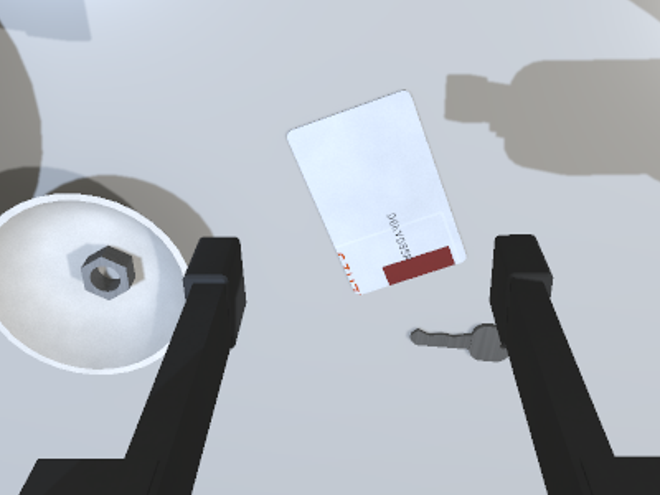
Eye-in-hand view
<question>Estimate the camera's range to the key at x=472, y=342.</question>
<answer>In this image, the depth of the key at x=472, y=342 is roughly 33.6 centimeters.</answer>
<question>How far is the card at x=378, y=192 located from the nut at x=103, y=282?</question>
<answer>In the real scene, the card at x=378, y=192 and the nut at x=103, y=282 are separated by 12.8 centimeters, point to point.</answer>
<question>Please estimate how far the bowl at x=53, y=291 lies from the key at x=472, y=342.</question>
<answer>From the bowl at x=53, y=291 to the key at x=472, y=342 it is 19.5 centimeters.</answer>
